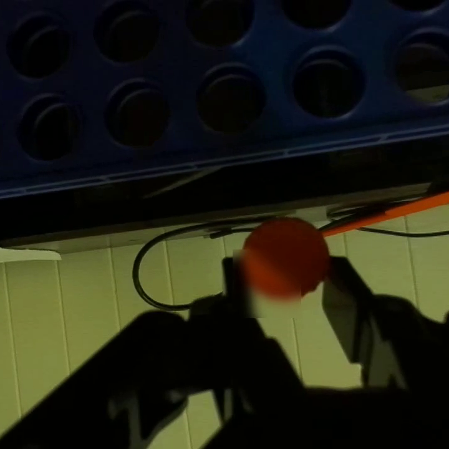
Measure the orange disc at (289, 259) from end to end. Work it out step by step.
True size ~ 3.0 cm
Edges: (242, 259), (329, 259)
Apparent size = 329 - 242 = 87 px
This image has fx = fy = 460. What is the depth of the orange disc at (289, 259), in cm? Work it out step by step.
Distance from the camera = focal length * true size / apparent size = 460 * 3.0 / 87 = 15.9 cm
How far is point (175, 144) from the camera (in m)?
0.165
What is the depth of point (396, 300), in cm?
13.1
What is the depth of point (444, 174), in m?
0.324
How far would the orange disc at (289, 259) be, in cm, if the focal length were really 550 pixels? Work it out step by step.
Distance from the camera = focal length * true size / apparent size = 550 * 3.0 / 87 = 19.0 cm
